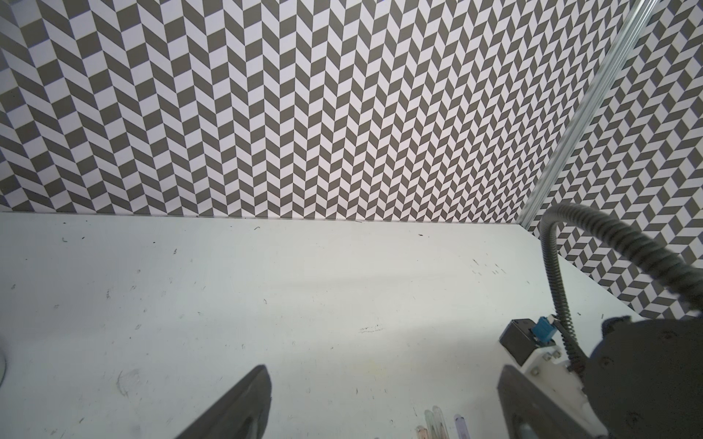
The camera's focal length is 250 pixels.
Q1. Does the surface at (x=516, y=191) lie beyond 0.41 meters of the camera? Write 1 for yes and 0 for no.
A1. 1

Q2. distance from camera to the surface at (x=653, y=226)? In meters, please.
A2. Around 0.551 meters.

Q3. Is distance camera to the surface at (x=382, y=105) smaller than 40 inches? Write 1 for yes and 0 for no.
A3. 1

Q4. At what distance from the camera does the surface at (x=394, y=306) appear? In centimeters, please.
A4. Somewhere near 40.0 centimeters.

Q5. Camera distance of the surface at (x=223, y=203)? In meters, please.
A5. Roughly 0.485 meters from the viewpoint.

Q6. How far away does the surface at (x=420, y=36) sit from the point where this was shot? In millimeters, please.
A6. The surface at (x=420, y=36) sits about 449 millimeters away.

